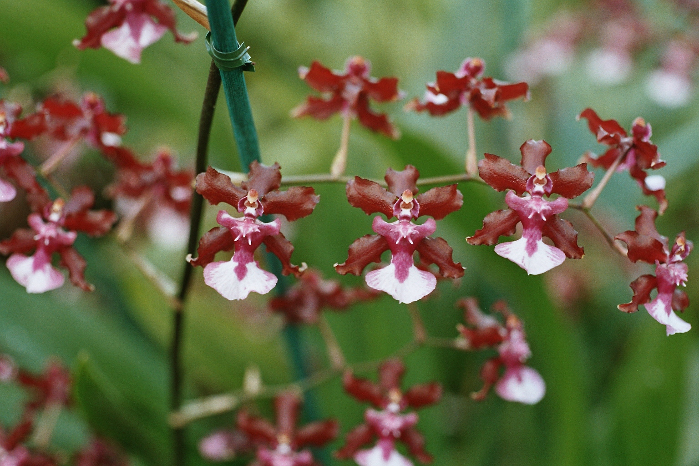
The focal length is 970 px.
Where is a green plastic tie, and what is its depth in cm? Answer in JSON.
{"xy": [230, 57], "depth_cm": 19.1}
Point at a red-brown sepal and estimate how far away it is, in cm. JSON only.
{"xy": [362, 254], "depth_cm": 20.6}
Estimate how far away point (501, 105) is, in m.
0.23
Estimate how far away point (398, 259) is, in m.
0.20
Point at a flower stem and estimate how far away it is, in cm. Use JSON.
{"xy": [471, 146], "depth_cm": 23.0}
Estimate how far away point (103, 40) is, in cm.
22.6
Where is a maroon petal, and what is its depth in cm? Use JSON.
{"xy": [291, 202], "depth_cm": 20.6}
